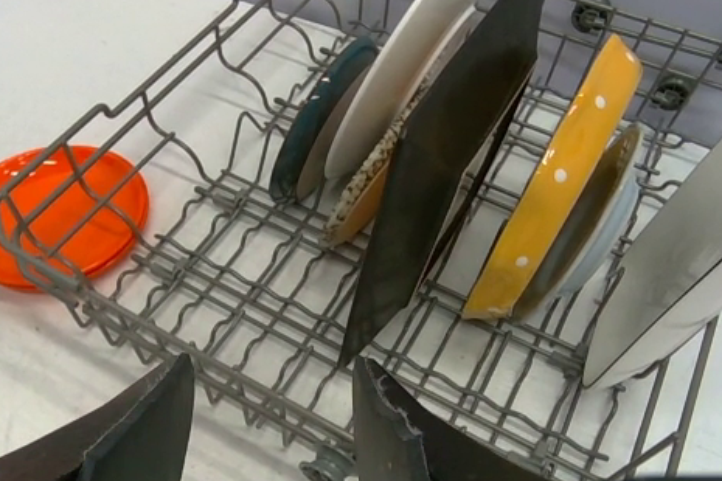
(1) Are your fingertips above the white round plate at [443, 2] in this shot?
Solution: No.
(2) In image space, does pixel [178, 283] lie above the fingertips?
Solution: Yes.
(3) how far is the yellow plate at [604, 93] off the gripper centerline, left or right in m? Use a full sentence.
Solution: The side-to-side move that centers the gripper on the yellow plate at [604, 93] is 0.162 m right.
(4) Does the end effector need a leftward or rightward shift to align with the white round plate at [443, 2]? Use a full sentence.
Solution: Compared with the jaws, the white round plate at [443, 2] is off to the right.
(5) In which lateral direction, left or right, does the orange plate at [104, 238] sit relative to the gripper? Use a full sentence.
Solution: Compared with the jaws, the orange plate at [104, 238] is off to the left.
